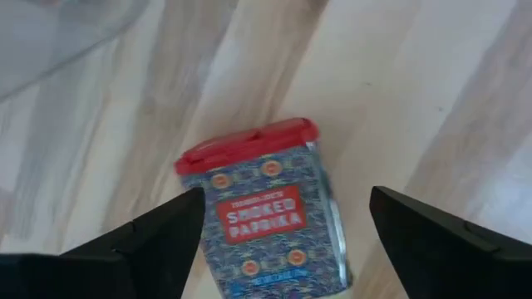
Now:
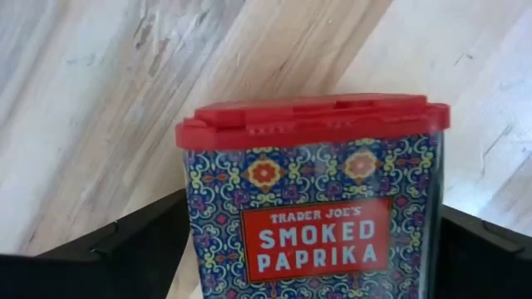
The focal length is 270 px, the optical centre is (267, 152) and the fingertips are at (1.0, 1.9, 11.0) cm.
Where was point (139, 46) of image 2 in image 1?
[148, 113]
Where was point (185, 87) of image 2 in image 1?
[180, 136]
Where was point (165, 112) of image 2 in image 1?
[171, 151]
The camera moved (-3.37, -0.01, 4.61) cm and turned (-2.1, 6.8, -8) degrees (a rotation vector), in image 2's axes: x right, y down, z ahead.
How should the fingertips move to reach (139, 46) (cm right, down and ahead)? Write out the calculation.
In image 1: (148, 113)
Lens distortion: small
With the camera's turn undone = (148, 113) rotated by (2.1, -6.8, 8) degrees = (114, 80)
Disparity in y = 80 - 46 = 34 px
Pixels from centre = 80 - 152 = -72 px
Depth = (focal length × move down - pixels from centre × move ahead) / disparity = (270 × (-0.01) - (-72) × 4.61) / 34 = (-2.7 - (-331.92)) / 34 = 329.22 / 34 = 9.7 cm
Right of the camera = (x - centre x) × depth / focal length = (139 - 267) × 9.7 / 270 = -4.6 cm
Down from the camera = (y - centre y) × depth / focal length = (46 - 152) × 9.7 / 270 = -3.8 cm
From the fingertips = (right, down, depth) - fingertips = (-4.6, -3.8, 9.7) - (1.0, 1.9, 11.0) = (-5.6, -5.7, -1.3) cm
Between the fingers? no
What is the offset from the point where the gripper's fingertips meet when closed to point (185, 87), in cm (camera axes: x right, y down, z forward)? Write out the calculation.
In image 1: (180, 136)
Lens distortion: small
With the camera's turn undone = (180, 136) rotated by (2.1, -6.8, 8) degrees = (147, 110)
Disparity in x = 147 - 185 = -38 px
Pixels from centre = 147 - 267 = -120 px
Depth = (focal length × move right - pixels from centre × move ahead) / disparity = (270 × (-3.37) - (-120) × 4.61) / (-38) = (-909.9 - (-553.2)) / (-38) = -356.7 / (-38) = 9.4 cm
Right of the camera = (x - centre x) × depth / focal length = (185 - 267) × 9.4 / 270 = -2.9 cm
Down from the camera = (y - centre y) × depth / focal length = (87 - 152) × 9.4 / 270 = -2.3 cm
From the fingertips = (right, down, depth) - fingertips = (-2.9, -2.3, 9.4) - (1.0, 1.9, 11.0) = (-3.9, -4.2, -1.6) cm
Between the fingers? no
